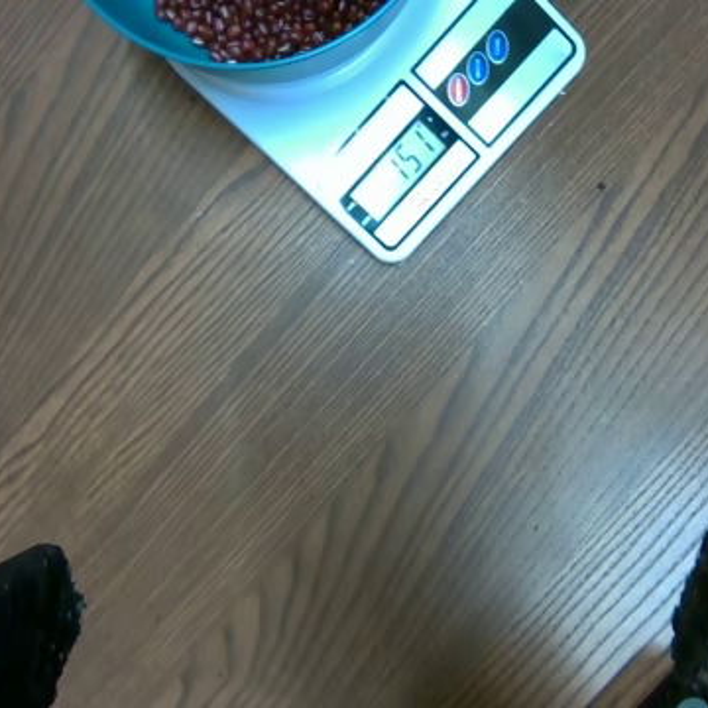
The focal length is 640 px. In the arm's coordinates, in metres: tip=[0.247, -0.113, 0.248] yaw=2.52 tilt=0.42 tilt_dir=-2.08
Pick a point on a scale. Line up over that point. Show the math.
Scale: at (392, 128)
Going straight down, the gripper lands at: (407, 400)
Offset right in the image: about -0.010 m
Offset up in the image: about 0.141 m
Image right, in the arm's axes = (cos(yaw), sin(yaw)) = (cos(2.52), sin(2.52)) = (-0.813, 0.582)
Image up, in the arm's axes = (-sin(yaw), cos(yaw)) = (-0.582, -0.813)
Move = offset right * image right + offset up * image up = -0.010 * (-0.813, 0.582) + 0.141 * (-0.582, -0.813) = (-0.074, -0.120) m
Target = tip + move = (0.247, -0.113) + (-0.074, -0.120) = (0.173, -0.233) m
Length of the move = sqrt((-0.074)^2 + (-0.120)^2) = 0.141 m
Lined up to begin with (within 0.02 m)? 0.141 >= 0.02, so no
